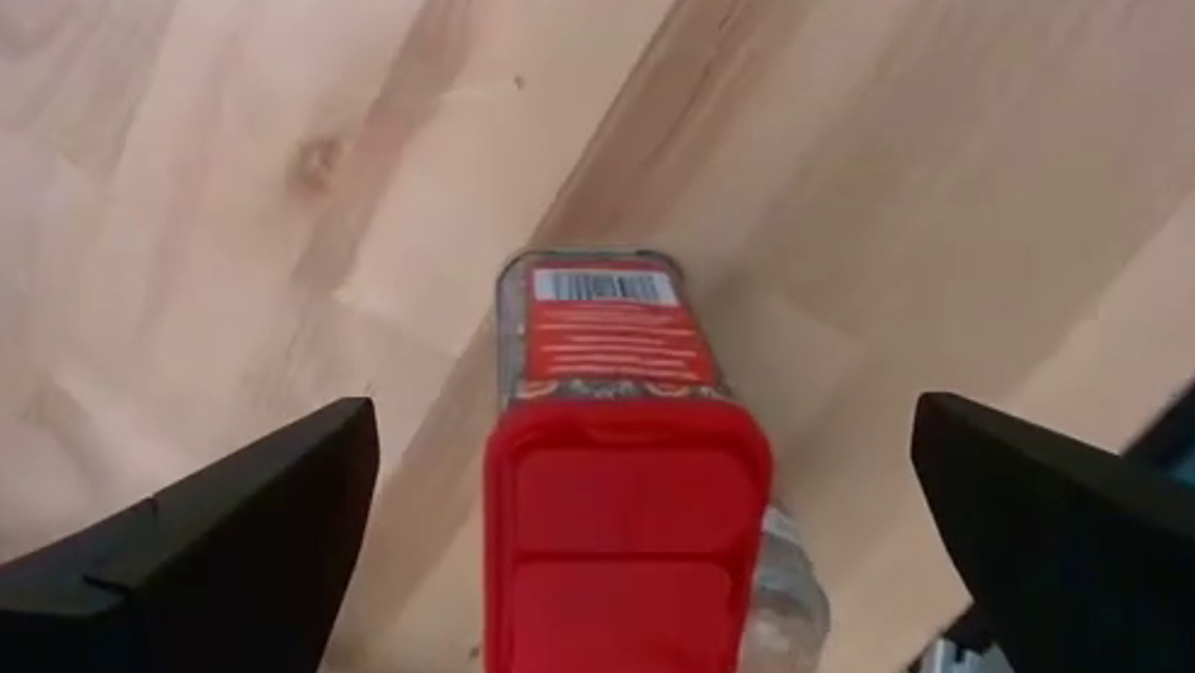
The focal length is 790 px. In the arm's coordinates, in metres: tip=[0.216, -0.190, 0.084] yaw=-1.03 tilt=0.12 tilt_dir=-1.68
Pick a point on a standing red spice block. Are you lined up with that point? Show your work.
Standing red spice block: pixel (625, 521)
Going straight down, the gripper lands at: (602, 328)
Gap right in the picture ≈ 0.001 m
Gap up in the picture ≈ -0.022 m
Picture right, in the arm's axes = (cos(yaw), sin(yaw)) = (cos(-1.03), sin(-1.03)) = (0.515, -0.857)
Picture up, in the arm's axes = (-sin(yaw), cos(yaw)) = (0.857, 0.515)
Move = gap right · picture right + gap up · picture up = 0.001 · (0.515, -0.857) + (-0.022) · (0.857, 0.515) = (-0.018, -0.012) m
Goal = tip + move = (0.216, -0.190) + (-0.018, -0.012) = (0.198, -0.202) m
Length of the move = √((-0.018)² + (-0.012)²) = 0.022 m
Lined up (within 0.02 m)? 0.022 ≥ 0.02, so no
